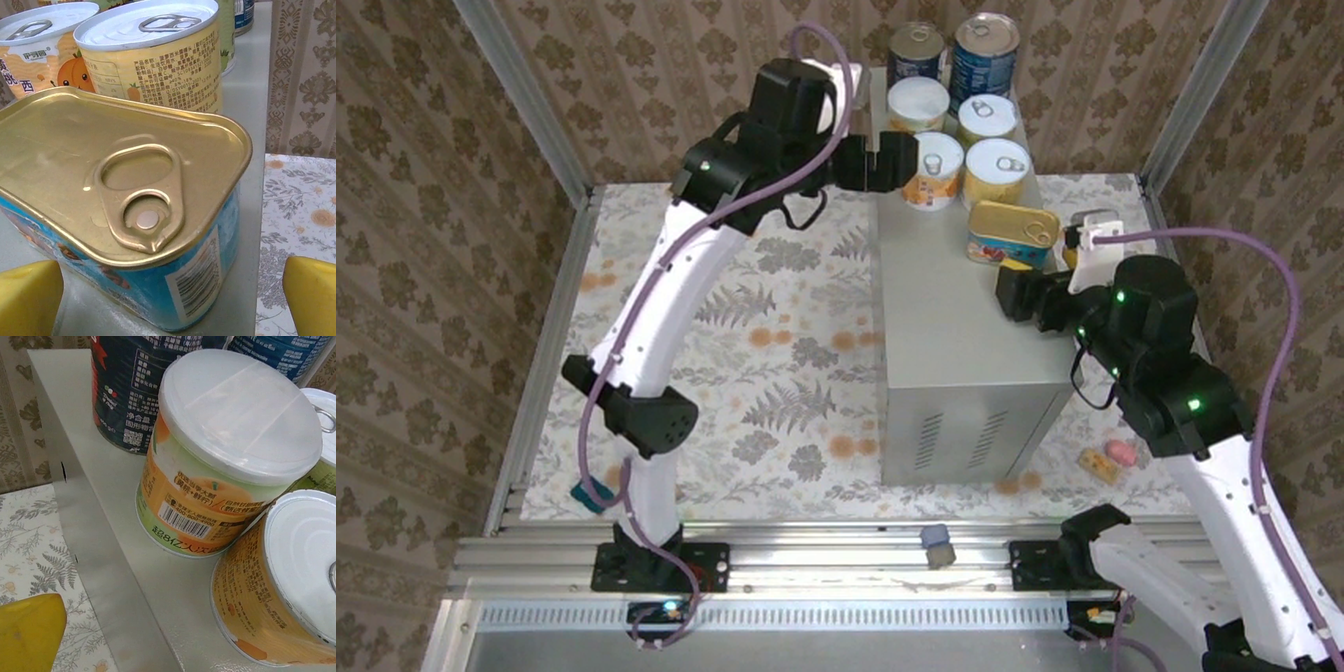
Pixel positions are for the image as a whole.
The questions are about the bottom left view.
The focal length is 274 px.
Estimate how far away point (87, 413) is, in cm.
19.8
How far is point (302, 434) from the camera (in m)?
0.117
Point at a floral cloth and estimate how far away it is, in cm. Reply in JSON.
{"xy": [11, 539], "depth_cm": 46.5}
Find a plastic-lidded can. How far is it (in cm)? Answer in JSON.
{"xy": [228, 455], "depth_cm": 9.6}
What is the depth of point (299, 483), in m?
0.180
